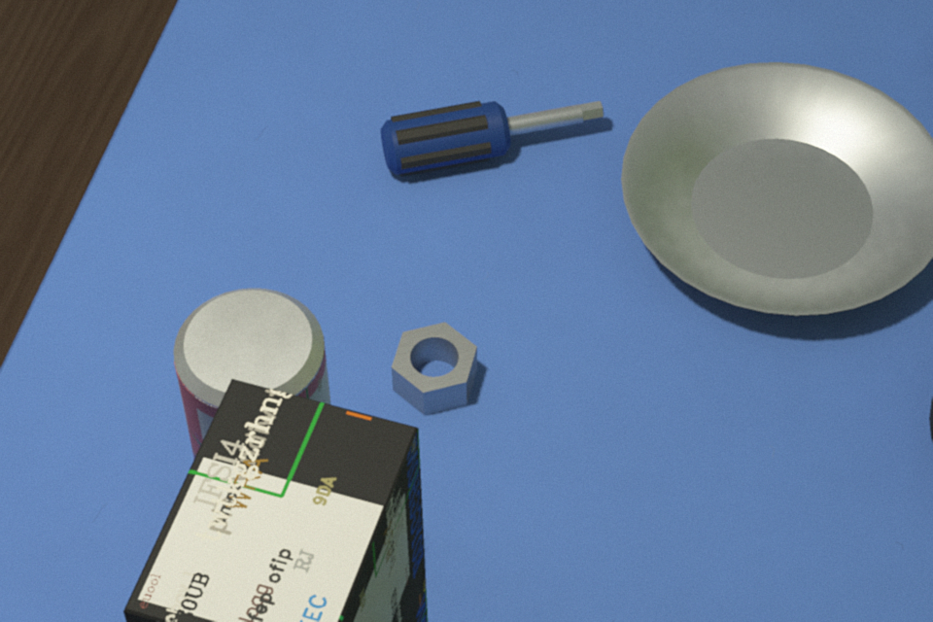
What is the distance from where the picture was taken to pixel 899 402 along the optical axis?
881mm

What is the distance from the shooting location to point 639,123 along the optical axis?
947 mm

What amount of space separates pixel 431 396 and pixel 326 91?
18.9cm

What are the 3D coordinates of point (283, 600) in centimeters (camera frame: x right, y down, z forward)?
(-5.5, 8.8, 63.8)

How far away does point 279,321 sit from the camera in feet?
2.435

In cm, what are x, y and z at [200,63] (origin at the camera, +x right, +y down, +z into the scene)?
(-12.6, -11.7, 100.0)

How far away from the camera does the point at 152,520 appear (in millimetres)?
850

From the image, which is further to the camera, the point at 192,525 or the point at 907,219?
the point at 907,219

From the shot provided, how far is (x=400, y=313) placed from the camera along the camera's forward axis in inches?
35.86

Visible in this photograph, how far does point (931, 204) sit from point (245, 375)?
0.347m

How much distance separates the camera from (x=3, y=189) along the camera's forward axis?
181.2cm

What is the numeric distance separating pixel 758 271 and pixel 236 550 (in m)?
0.346

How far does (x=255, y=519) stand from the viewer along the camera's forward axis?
655 millimetres

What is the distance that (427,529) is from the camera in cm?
84.6

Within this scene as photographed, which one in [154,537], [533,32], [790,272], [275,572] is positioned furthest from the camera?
[533,32]

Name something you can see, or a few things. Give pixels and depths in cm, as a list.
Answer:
- nut (434,349): 88.9 cm
- plate (782,188): 94.6 cm

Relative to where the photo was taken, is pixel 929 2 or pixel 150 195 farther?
pixel 929 2

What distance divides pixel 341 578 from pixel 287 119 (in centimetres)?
37.9
